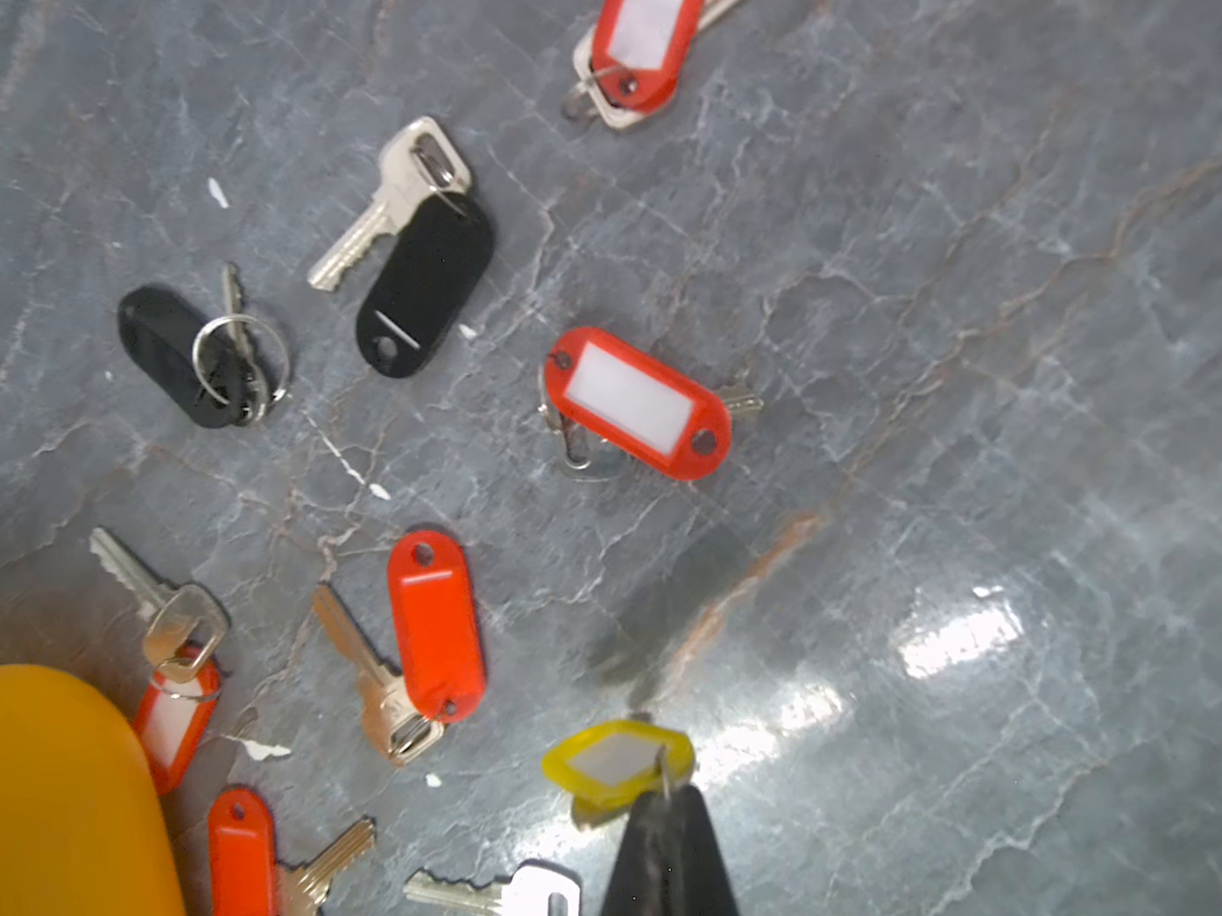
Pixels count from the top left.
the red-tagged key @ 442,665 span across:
23 millimeters
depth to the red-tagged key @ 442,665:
160 millimeters
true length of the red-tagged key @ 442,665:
49 millimeters
